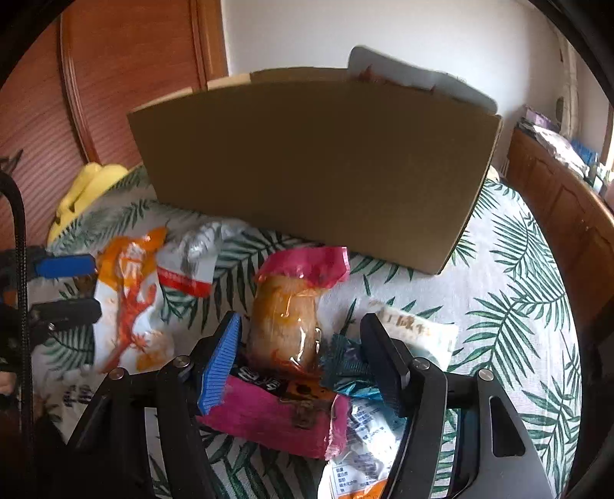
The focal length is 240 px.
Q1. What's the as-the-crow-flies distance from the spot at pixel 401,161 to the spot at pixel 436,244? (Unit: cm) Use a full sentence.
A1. The spot at pixel 401,161 and the spot at pixel 436,244 sit about 6.2cm from each other.

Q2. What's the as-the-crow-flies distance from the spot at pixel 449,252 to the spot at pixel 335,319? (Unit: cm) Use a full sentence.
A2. The spot at pixel 449,252 and the spot at pixel 335,319 sit about 8.8cm from each other.

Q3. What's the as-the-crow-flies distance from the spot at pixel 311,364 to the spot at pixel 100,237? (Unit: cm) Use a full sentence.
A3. The spot at pixel 311,364 and the spot at pixel 100,237 sit about 28.5cm from each other.

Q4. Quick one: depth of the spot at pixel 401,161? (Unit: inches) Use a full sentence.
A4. The range from the camera to the spot at pixel 401,161 is 4.3in.

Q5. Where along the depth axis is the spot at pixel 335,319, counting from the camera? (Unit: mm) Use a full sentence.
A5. The distance from the camera to the spot at pixel 335,319 is 141mm.

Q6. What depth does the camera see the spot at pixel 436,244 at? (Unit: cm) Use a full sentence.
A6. Seen from the camera, the spot at pixel 436,244 lies at a depth of 13.6cm.

